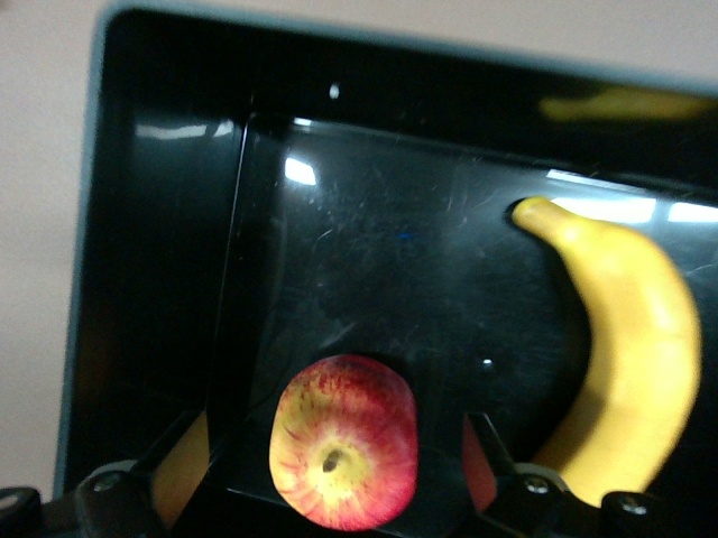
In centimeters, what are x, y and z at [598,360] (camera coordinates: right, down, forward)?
(10.7, 3.9, 19.6)

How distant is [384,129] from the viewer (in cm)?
21.7

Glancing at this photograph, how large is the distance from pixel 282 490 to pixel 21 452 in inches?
8.37

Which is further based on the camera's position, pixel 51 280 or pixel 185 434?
pixel 51 280

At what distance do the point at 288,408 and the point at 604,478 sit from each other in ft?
0.450

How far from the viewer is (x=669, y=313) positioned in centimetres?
17.0

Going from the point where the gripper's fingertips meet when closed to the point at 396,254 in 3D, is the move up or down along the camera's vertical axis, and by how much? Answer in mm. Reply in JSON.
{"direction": "up", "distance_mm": 72}

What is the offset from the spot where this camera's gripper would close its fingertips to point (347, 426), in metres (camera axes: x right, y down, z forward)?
(0.004, -0.001, 0.010)

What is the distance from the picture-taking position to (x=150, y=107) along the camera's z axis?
0.516ft

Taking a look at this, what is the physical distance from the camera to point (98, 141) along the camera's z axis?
0.455 feet

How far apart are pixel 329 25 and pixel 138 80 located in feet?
0.240

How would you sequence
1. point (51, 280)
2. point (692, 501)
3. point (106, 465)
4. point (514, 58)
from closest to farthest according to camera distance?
point (514, 58) → point (106, 465) → point (692, 501) → point (51, 280)

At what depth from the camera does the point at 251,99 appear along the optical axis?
0.211 m

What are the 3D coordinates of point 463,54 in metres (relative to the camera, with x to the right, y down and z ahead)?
(0.028, -0.061, 0.120)

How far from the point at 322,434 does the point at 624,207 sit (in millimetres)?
176

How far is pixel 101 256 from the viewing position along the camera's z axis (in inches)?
5.89

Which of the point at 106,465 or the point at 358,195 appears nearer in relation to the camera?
the point at 106,465

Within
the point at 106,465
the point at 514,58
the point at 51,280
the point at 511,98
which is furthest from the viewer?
the point at 51,280

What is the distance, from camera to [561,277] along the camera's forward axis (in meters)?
0.218

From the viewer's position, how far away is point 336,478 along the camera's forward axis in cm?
17.6

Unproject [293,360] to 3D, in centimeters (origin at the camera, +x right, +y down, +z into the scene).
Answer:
(-3.9, 4.8, 24.2)

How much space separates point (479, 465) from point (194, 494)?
0.647 feet

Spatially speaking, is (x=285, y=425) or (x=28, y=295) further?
(x=28, y=295)

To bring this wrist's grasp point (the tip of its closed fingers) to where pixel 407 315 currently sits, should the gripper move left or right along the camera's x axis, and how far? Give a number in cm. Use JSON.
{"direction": "right", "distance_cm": 3.4}

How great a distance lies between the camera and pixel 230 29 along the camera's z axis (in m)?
0.134

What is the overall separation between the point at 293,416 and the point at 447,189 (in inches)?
5.13

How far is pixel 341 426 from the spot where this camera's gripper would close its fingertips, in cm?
1.0
